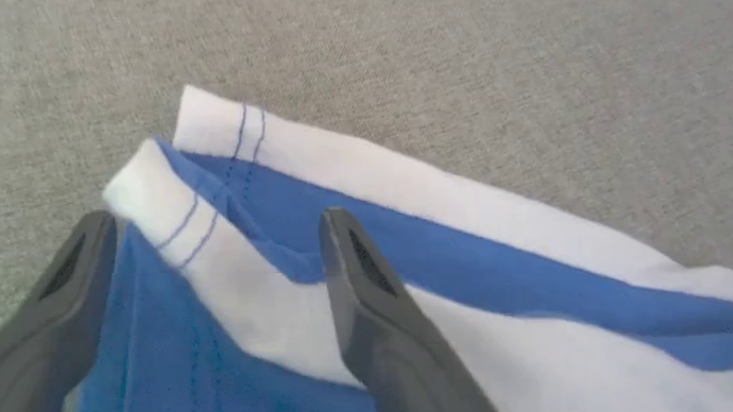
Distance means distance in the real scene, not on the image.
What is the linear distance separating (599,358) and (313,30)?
0.118 meters

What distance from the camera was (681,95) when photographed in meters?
0.229

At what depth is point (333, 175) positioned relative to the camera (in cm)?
14.1

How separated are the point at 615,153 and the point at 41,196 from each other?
18.1cm

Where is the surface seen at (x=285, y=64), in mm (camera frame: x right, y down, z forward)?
(-24, -43, 155)

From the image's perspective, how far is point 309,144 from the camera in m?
0.142

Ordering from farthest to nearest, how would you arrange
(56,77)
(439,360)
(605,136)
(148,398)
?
(605,136) > (56,77) > (148,398) > (439,360)

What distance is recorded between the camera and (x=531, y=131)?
18.4 cm

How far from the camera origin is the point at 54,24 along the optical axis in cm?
12.9

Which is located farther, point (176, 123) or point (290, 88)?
point (290, 88)

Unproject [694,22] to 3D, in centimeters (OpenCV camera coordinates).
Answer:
(14.2, -8.1, 26.1)

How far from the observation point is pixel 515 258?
15.1cm

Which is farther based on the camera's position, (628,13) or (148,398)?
(628,13)

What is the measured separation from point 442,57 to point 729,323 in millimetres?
109

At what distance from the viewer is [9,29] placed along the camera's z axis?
12.2 cm

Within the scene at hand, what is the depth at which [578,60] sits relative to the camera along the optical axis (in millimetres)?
212

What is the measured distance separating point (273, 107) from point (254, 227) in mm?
41

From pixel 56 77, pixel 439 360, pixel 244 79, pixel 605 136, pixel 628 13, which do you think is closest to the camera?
pixel 439 360

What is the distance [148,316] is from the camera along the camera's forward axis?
4.21 inches

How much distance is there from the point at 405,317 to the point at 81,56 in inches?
4.32

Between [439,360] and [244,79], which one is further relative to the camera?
[244,79]

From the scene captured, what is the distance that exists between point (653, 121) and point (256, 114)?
0.153 meters

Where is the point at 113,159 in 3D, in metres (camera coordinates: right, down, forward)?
(-0.062, -0.011, 0.119)
